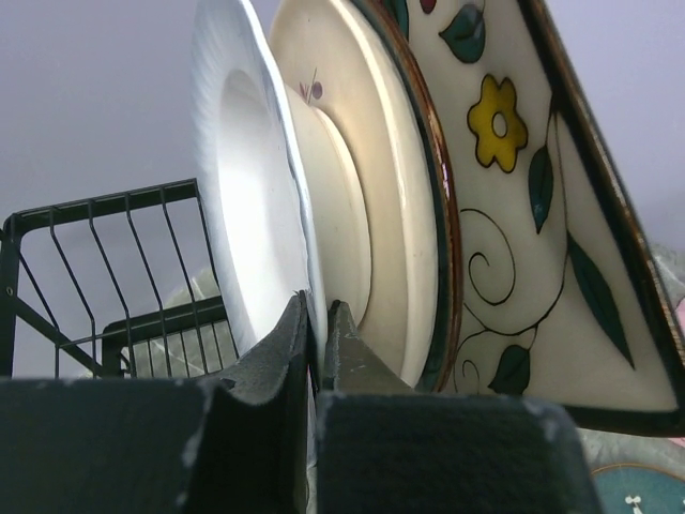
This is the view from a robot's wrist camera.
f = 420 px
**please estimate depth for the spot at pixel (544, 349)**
The estimated depth of the spot at pixel (544, 349) from the camera is 14.6 centimetres.

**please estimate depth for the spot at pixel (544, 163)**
The estimated depth of the spot at pixel (544, 163) from the camera is 12.7 centimetres.

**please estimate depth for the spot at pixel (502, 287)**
The estimated depth of the spot at pixel (502, 287) from the camera is 16.5 centimetres.

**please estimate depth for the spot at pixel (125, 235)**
The estimated depth of the spot at pixel (125, 235) from the camera is 41.1 centimetres.

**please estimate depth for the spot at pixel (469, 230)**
The estimated depth of the spot at pixel (469, 230) from the camera is 17.6 centimetres.

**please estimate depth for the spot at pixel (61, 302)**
The estimated depth of the spot at pixel (61, 302) from the camera is 39.5 centimetres.

